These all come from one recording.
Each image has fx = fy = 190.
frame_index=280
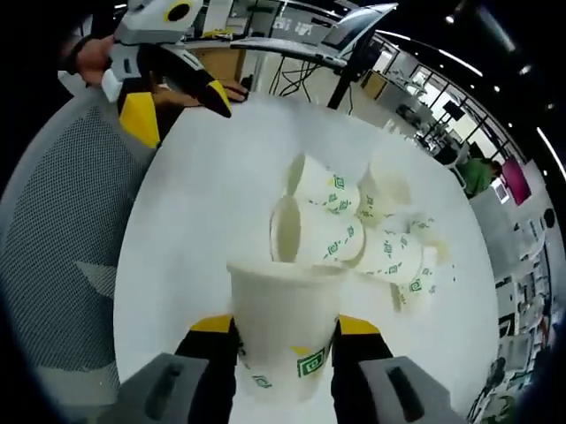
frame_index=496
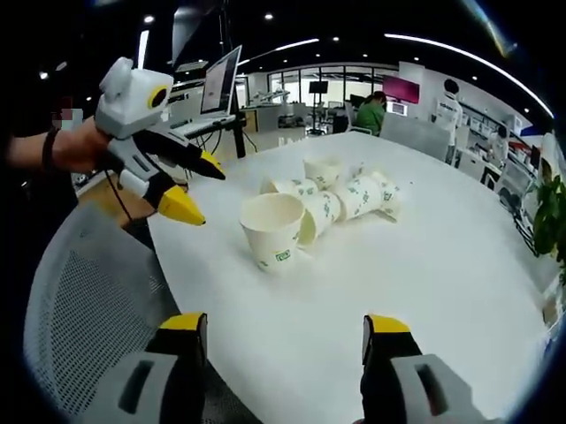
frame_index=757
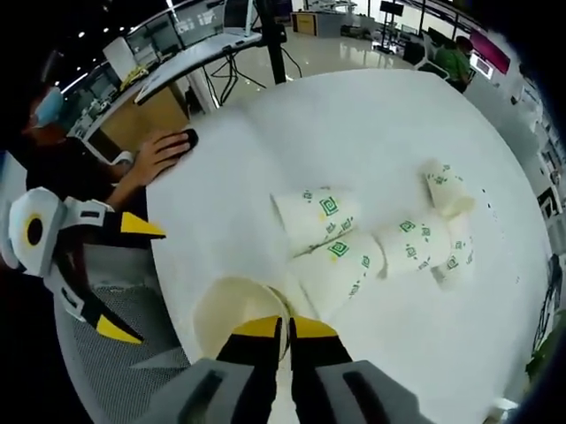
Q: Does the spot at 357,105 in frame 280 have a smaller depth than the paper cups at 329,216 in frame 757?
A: No
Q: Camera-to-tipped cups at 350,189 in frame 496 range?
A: About 294 mm
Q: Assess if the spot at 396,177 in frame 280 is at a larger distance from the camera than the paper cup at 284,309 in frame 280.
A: Yes
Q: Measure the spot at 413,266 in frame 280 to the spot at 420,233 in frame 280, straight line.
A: About 96 mm
